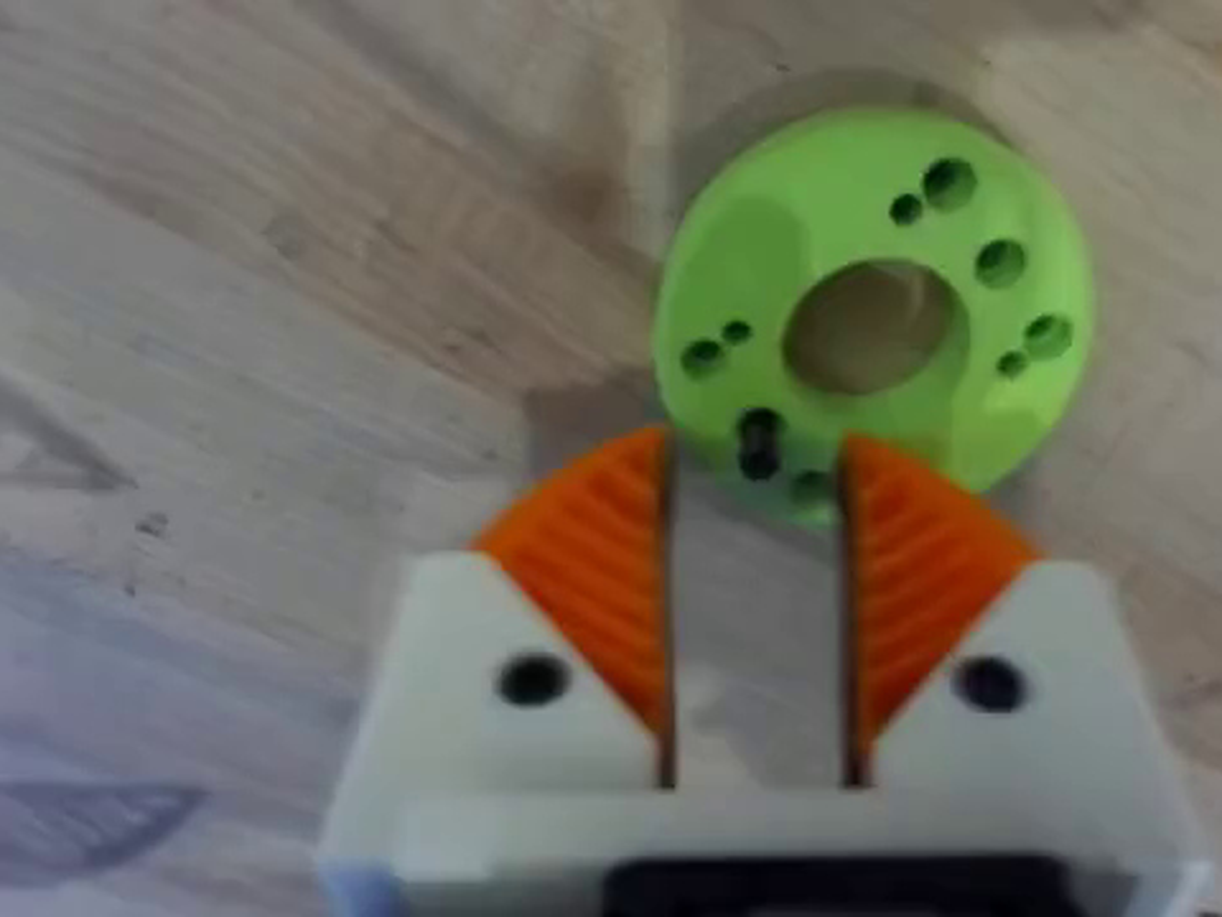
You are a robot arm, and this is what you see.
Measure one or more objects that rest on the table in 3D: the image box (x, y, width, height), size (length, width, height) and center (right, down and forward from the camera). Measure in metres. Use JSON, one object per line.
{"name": "green plastic ring", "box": [654, 110, 441, 412], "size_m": [0.087, 0.077, 0.034], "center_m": [0.053, -0.029, 0.184]}

